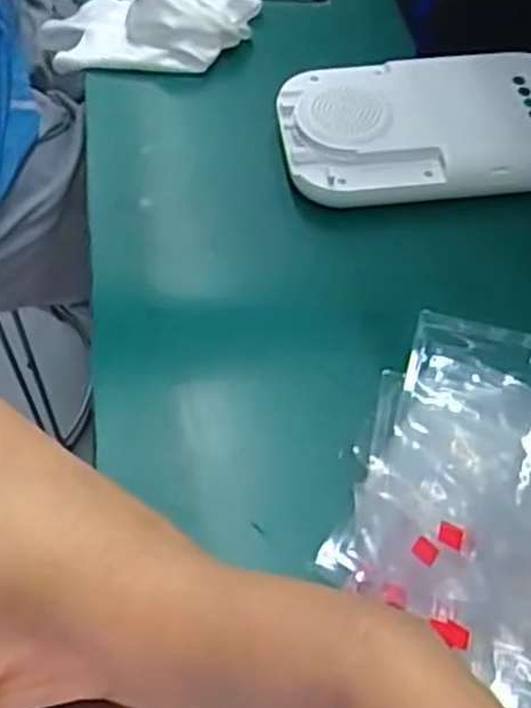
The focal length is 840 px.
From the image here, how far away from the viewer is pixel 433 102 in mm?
443

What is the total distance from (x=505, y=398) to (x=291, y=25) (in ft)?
0.974

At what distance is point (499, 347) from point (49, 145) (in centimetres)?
52.8

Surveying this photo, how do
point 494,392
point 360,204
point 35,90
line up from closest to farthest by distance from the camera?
point 494,392 → point 360,204 → point 35,90

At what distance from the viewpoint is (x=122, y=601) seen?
119mm

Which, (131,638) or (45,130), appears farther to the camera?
(45,130)

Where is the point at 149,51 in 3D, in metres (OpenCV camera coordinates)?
(-0.068, -0.179, 0.489)

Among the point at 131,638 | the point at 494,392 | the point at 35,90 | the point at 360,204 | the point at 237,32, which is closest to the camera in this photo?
the point at 131,638

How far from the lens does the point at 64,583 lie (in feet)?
0.398

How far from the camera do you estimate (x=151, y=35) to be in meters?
0.487

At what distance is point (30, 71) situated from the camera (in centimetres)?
73.8

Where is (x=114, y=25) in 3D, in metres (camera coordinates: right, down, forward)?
(-0.093, -0.201, 0.504)

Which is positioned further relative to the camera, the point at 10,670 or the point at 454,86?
the point at 454,86

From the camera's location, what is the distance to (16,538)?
0.124m

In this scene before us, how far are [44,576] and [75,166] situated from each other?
0.660 metres

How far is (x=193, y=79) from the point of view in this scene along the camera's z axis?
497 millimetres

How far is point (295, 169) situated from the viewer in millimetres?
430

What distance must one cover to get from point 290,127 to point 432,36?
0.142 m

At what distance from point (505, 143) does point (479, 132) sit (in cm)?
1.4

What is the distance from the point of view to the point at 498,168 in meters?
0.423

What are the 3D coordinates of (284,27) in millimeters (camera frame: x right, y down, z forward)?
(12, -206, 522)

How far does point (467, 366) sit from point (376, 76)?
197 mm

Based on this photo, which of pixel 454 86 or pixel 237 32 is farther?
pixel 237 32
